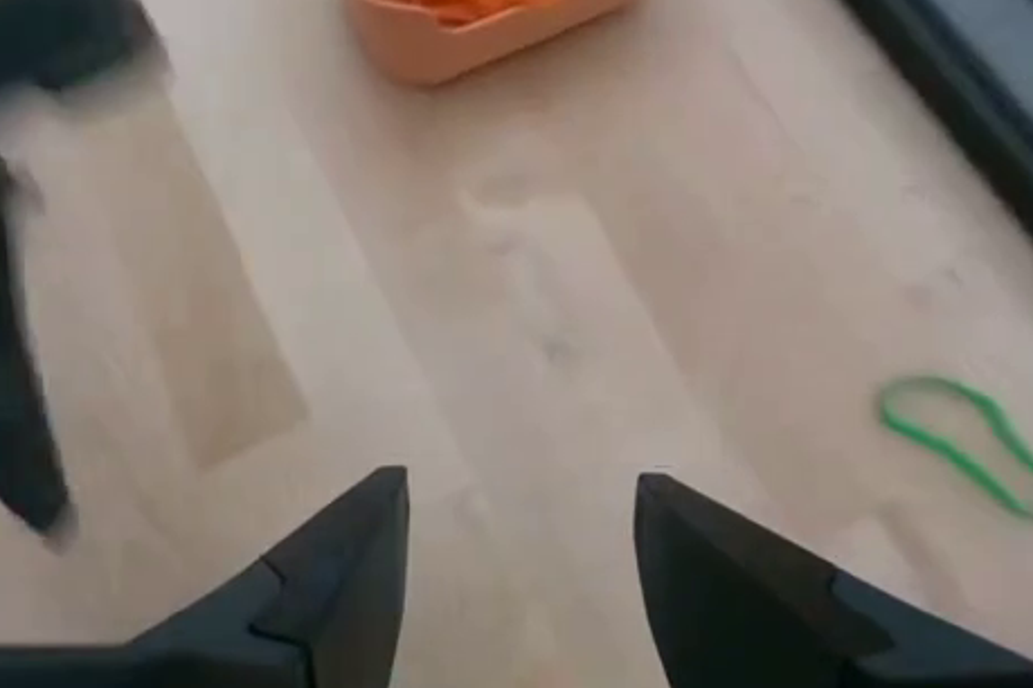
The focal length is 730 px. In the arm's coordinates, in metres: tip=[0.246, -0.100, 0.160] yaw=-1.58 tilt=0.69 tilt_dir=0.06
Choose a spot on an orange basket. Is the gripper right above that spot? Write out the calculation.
Orange basket: at (424, 52)
Spot straight below the gripper: (516, 572)
Error right in the picture ≈ -0.034 m
Error up in the picture ≈ 0.202 m
Picture right, in the arm's axes = (cos(yaw), sin(yaw)) = (cos(-1.58), sin(-1.58)) = (-0.009, -1.000)
Picture up, in the arm's axes = (-sin(yaw), cos(yaw)) = (1.000, -0.009)
Move = error right × picture right + error up × picture up = -0.034 × (-0.009, -1.000) + 0.202 × (1.000, -0.009) = (0.202, 0.032) m
Goal = tip + move = (0.246, -0.100) + (0.202, 0.032) = (0.448, -0.068) m
Length of the move = √(0.202² + 0.032²) = 0.205 m
Lined up (within 0.02 m)? 0.205 ≥ 0.02, so no
